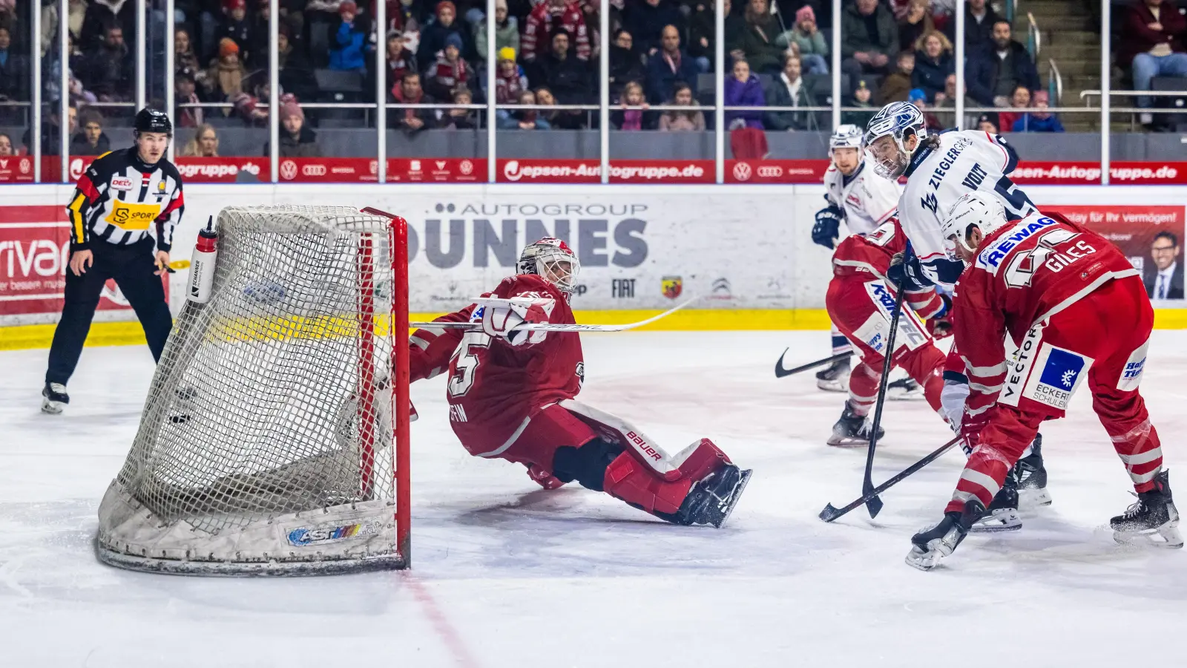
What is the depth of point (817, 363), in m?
13.52
